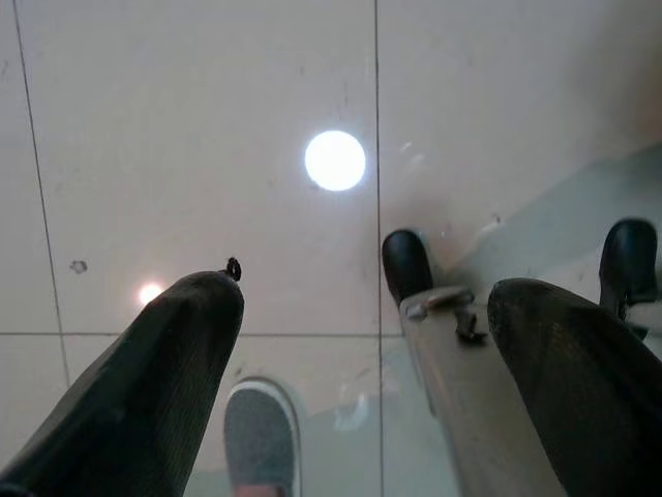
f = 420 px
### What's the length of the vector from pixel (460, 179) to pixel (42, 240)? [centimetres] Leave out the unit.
68.3

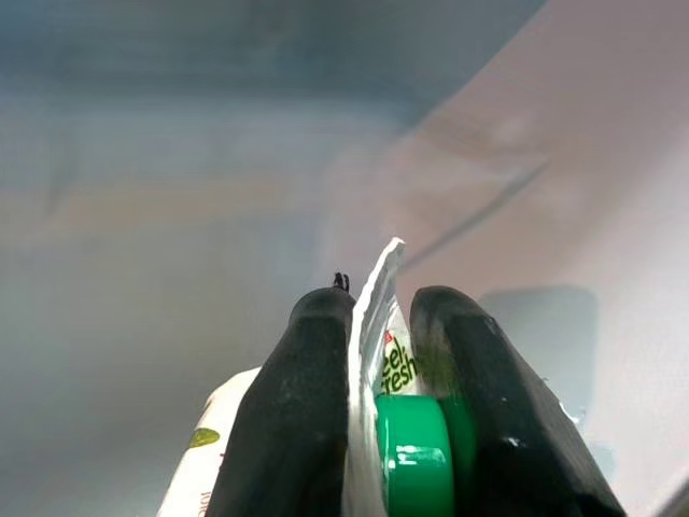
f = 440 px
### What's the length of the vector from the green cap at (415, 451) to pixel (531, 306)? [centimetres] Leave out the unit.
12.6

